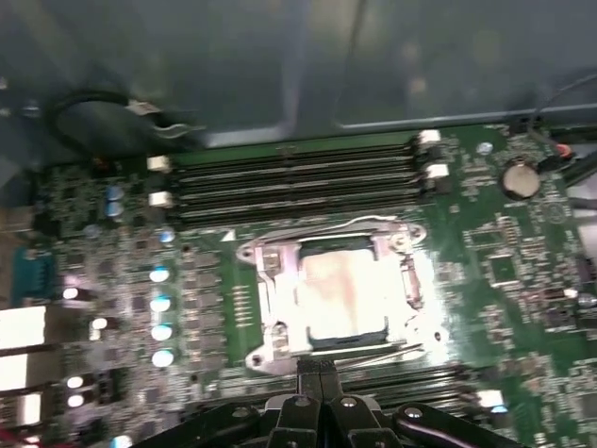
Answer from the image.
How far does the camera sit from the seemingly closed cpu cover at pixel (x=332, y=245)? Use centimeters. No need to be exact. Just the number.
20
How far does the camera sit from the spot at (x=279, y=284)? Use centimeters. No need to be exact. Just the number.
19
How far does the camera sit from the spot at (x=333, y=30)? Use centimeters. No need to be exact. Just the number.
14
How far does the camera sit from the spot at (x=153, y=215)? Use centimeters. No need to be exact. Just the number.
19
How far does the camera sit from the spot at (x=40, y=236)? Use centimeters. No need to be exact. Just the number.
19
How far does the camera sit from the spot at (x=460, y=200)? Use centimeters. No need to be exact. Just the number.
22
